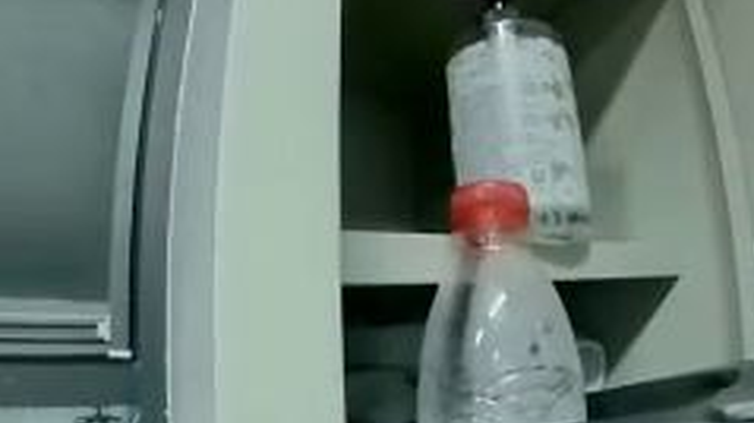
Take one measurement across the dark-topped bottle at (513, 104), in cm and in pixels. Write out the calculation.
Actual size ~ 6.5 cm
Opposite edges: (449, 112), (574, 97)
Apparent size = sqrt((574 - 449)**2 + (112 - 97)**2) = 126 px
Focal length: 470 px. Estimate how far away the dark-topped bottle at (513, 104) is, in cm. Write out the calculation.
Distance = focal length * actual size / apparent size = 470 * 6.5 / 126 = 24.2 cm
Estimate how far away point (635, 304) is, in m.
0.325
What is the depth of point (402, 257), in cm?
18.7
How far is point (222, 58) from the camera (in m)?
0.112
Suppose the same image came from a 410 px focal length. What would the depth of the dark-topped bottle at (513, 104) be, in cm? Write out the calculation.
Distance = focal length * actual size / apparent size = 410 * 6.5 / 126 = 21.2 cm
